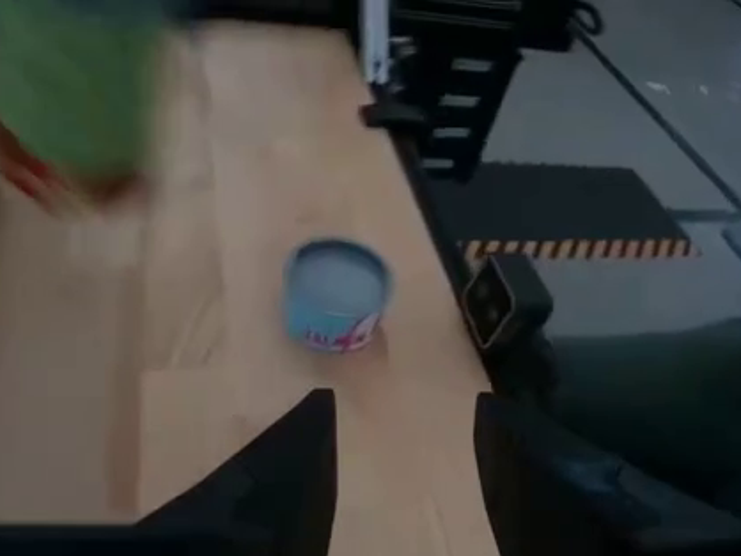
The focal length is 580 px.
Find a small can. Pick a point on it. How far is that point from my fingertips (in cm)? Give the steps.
Where the fingertips would meet: at (417, 425), depth ≈ 11.0 cm
Small can: at (337, 275), depth ≈ 34.3 cm
Ahead = object depth - fingertip depth = 34.3 - 11.0 = 23.3 cm
Right of the fingertips ≈ -2.6 cm
Down from the fingertips ≈ -4.9 cm
Total distance = √(ahead² + right² + down²) = √(23.3² + (-2.6)² + (-4.9)²) = 24.0 cm
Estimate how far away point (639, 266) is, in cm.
200.3
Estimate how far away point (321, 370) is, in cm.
32.9
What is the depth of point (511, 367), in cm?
33.4
